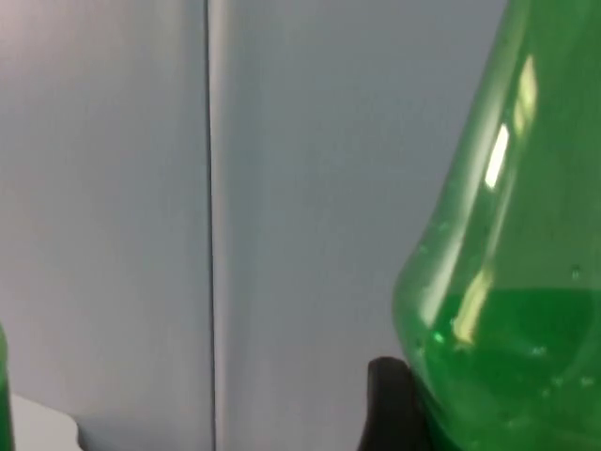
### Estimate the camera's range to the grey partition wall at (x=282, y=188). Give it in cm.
31.2 cm

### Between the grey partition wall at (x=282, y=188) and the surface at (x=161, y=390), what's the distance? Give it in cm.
16.7 cm

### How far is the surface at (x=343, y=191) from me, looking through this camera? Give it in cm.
29.4 cm

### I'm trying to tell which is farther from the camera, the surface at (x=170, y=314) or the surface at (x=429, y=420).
the surface at (x=170, y=314)

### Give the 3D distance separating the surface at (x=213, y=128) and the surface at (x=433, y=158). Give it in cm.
12.9 cm

